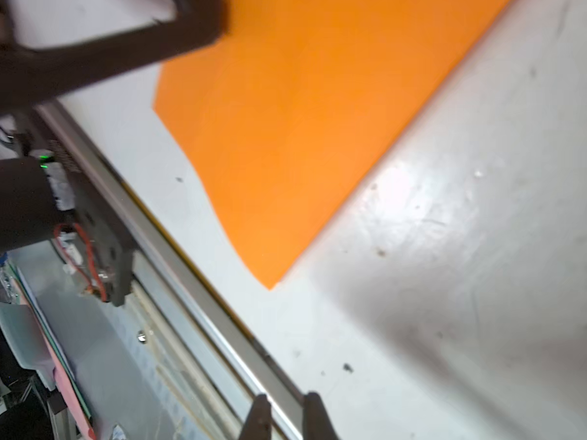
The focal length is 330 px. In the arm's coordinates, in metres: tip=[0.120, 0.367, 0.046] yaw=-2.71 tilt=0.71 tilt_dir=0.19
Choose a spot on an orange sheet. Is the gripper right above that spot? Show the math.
Orange sheet: at (358, 13)
Where the gripper would land: (361, 343)
Offset right in the picture ≈ -0.005 m
Offset up in the picture ≈ 0.101 m
Picture right, in the arm's axes = (cos(yaw), sin(yaw)) = (cos(-2.71), sin(-2.71)) = (-0.908, -0.418)
Picture up, in the arm's axes = (-sin(yaw), cos(yaw)) = (0.418, -0.908)
Move = offset right × picture right + offset up × picture up = -0.005 × (-0.908, -0.418) + 0.101 × (0.418, -0.908) = (0.047, -0.090) m
Target = tip + move = (0.120, 0.367) + (0.047, -0.090) = (0.167, 0.277) m
Length of the move = √(0.047² + (-0.090)²) = 0.102 m
Lined up (within 0.02 m)? 0.102 ≥ 0.02, so no
